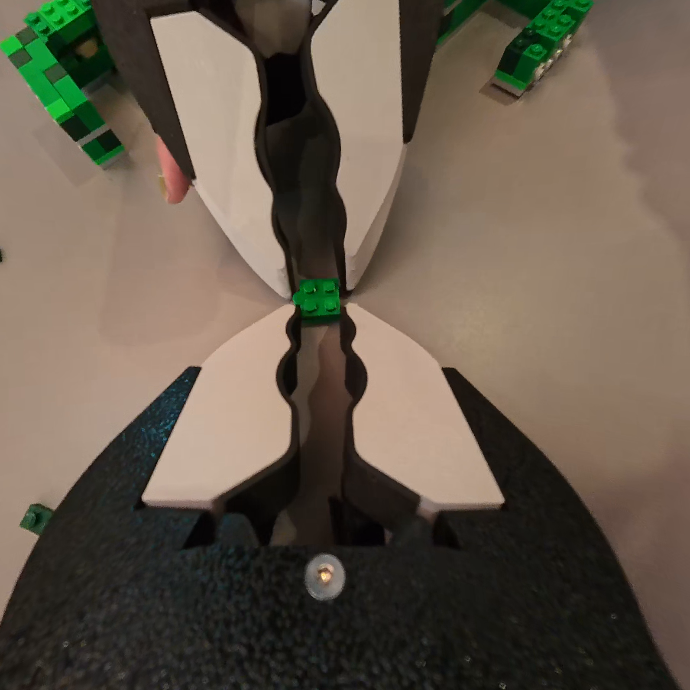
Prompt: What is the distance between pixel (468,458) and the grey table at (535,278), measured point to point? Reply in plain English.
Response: The direct distance between pixel (468,458) and the grey table at (535,278) works out to 10.7cm.

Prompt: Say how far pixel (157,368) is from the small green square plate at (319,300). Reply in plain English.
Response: Taking depth into account, pixel (157,368) and the small green square plate at (319,300) are 7.3cm apart.

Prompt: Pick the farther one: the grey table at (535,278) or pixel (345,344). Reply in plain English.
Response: Of the grey table at (535,278) and pixel (345,344), the one farther from the camera is the grey table at (535,278).

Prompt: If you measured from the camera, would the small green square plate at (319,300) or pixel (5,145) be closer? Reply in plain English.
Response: Checking the small green square plate at (319,300) against pixel (5,145), the one with less depth is the small green square plate at (319,300).

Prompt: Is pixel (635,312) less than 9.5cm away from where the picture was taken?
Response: no

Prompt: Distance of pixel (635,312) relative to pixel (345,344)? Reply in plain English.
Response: As the crow flies, pixel (345,344) to pixel (635,312) is 11.9cm.

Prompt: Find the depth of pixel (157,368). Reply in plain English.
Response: Seen from the camera, pixel (157,368) lies at a depth of 14.1cm.

